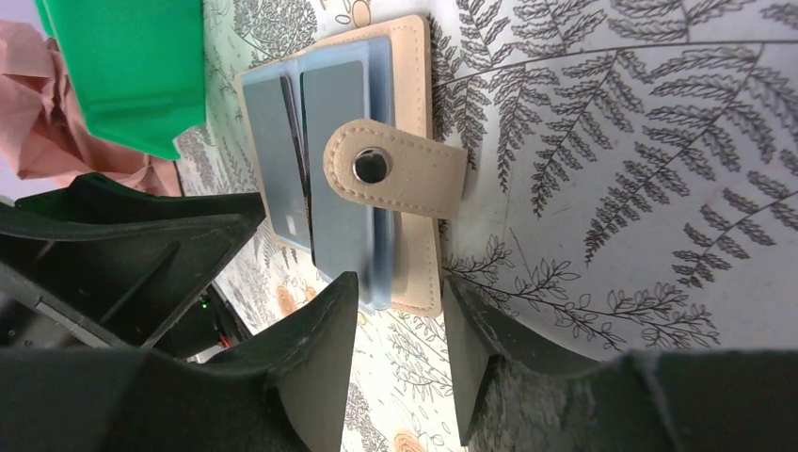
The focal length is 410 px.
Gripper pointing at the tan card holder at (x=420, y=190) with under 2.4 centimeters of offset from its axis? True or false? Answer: False
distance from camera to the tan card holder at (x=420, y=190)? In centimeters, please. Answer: 11.7 centimeters
